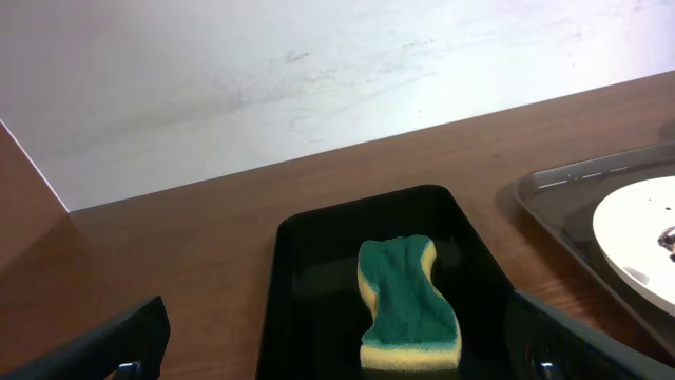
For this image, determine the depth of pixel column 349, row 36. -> 537 millimeters
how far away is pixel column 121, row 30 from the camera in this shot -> 519 millimeters
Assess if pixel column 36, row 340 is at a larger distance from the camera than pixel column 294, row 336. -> Yes
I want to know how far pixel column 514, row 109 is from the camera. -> 602 millimeters
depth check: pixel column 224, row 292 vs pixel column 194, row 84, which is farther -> Pixel column 194, row 84
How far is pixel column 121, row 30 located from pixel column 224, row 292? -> 440 millimeters
